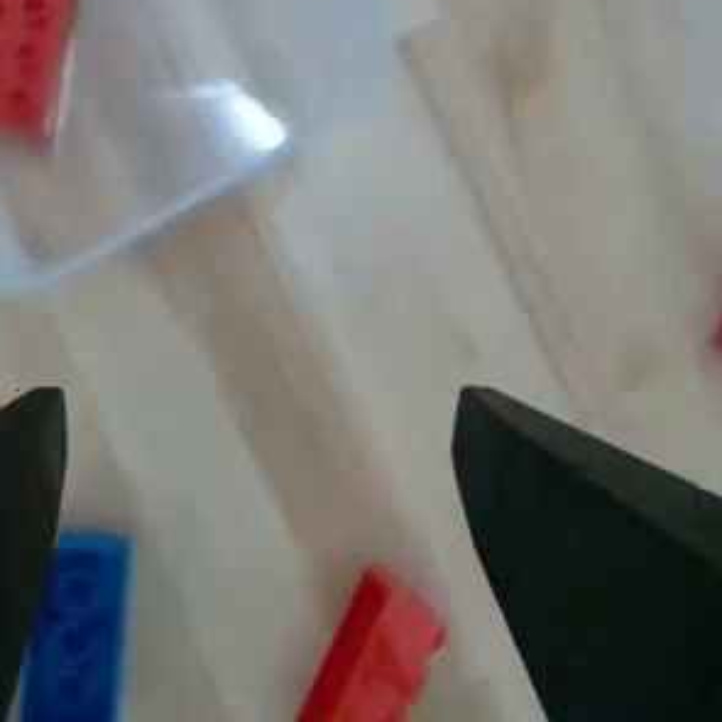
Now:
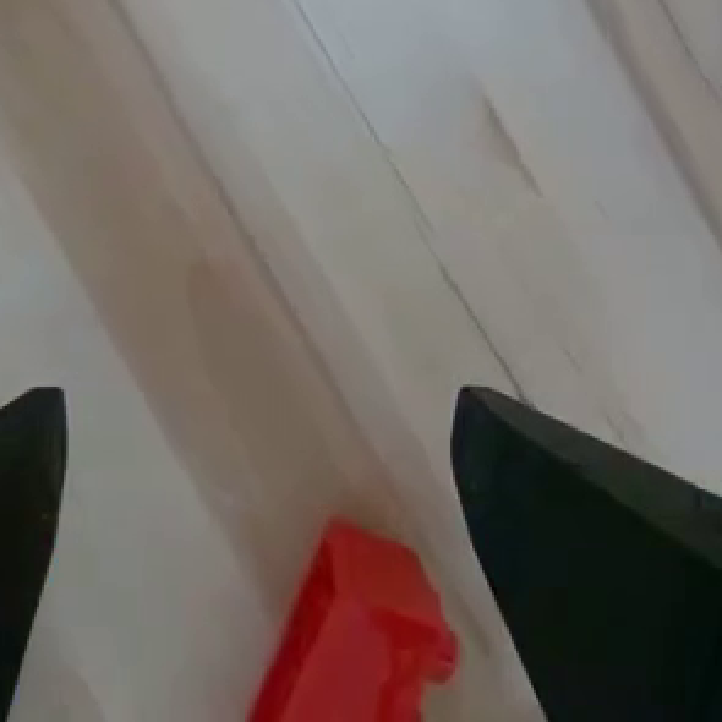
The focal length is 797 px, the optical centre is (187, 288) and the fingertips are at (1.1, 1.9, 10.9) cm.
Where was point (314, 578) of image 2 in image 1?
[355, 607]
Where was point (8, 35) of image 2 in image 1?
[203, 270]
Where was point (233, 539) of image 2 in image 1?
[309, 579]
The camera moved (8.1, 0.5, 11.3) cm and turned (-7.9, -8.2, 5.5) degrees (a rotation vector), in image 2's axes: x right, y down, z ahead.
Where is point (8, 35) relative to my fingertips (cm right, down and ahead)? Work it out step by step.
Match in image 1: (203, 270)
Lens distortion: small
Corrected for the turn = (203, 270) rotated by (7.9, 8.2, -5.5) degrees = (312, 151)
Disparity in x = 312 - 8 = 304 px
Pixels from centre = 312 - 187 = 125 px
Depth = (focal length · move right - pixels from centre · move ahead) / disparity = (797 · 8.1 - 125 · 11.3) / 304 = (6455.7 - 1412.5) / 304 = 5043.2 / 304 = 16.6 cm
Right of the camera = (x - centre x) · depth / focal length = (8 - 187) · 16.6 / 797 = -3.7 cm
Down from the camera = (y - centre y) · depth / focal length = (35 - 288) · 16.6 / 797 = -5.3 cm
Offset = (right, down, depth) - fingertips = (-3.7, -5.3, 16.6) - (1.1, 1.9, 10.9) = (-4.8, -7.2, 5.7) cm
Is that point where the fingertips would close? no
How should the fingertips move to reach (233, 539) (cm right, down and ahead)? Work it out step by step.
Match in image 1: (309, 579)
Lens distortion: small
Corrected for the turn = (309, 579) rotated by (7.9, 8.2, -5.5) degrees = (444, 449)
Disparity in x = 444 - 233 = 211 px
Pixels from centre = 444 - 187 = 257 px
Depth = (focal length · move right - pixels from centre · move ahead) / disparity = (797 · 8.1 - 257 · 11.3) / 211 = (6455.7 - 2904.1) / 211 = 3551.6 / 211 = 16.8 cm
Right of the camera = (x - centre x) · depth / focal length = (233 - 187) · 16.8 / 797 = 1.0 cm
Down from the camera = (y - centre y) · depth / focal length = (539 - 288) · 16.8 / 797 = 5.3 cm
Offset = (right, down, depth) - fingertips = (1.0, 5.3, 16.8) - (1.1, 1.9, 10.9) = (-0.1, 3.4, 5.9) cm
Is that point where the fingertips would close? no
